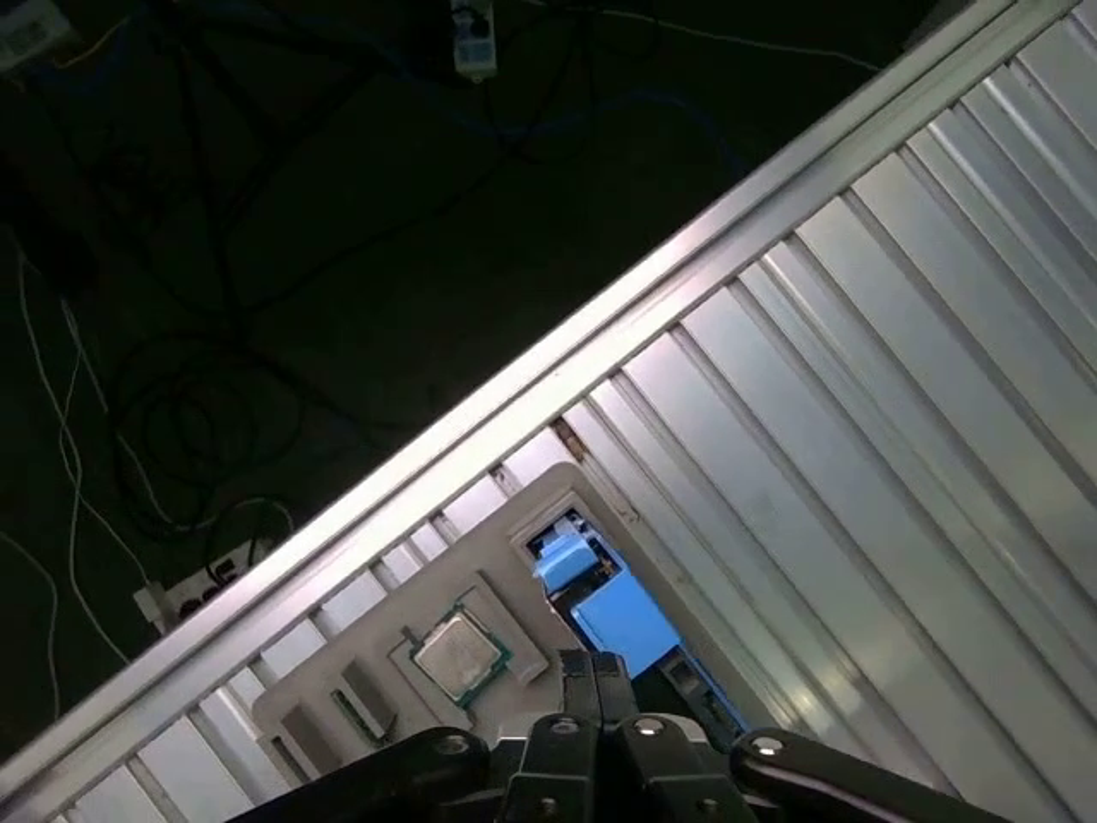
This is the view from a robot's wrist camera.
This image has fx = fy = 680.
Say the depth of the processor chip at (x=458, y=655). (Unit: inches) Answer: approx. 12.9in
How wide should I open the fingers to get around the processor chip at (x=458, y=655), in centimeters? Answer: approx. 3.6cm
